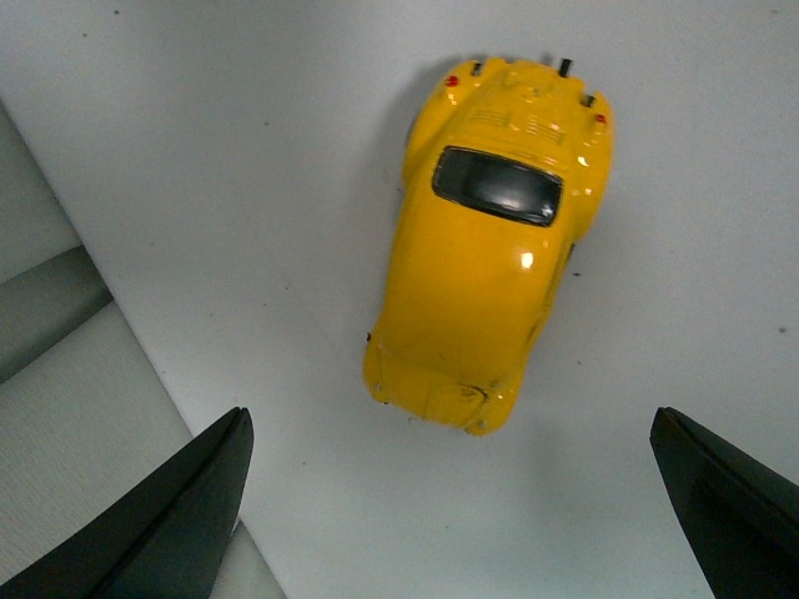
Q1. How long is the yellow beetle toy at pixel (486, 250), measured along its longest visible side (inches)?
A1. Approx. 3.7 inches

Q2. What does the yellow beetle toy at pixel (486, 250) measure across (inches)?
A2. Approx. 1.5 inches

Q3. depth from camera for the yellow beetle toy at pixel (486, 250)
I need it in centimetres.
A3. Approx. 10.3 centimetres

